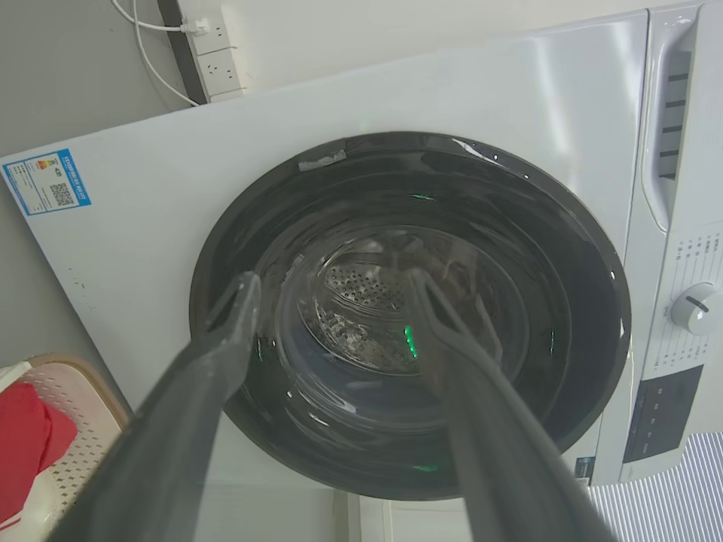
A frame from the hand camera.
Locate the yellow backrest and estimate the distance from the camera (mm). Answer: I'd need a view that shows the yellow backrest, and this one doesn't.
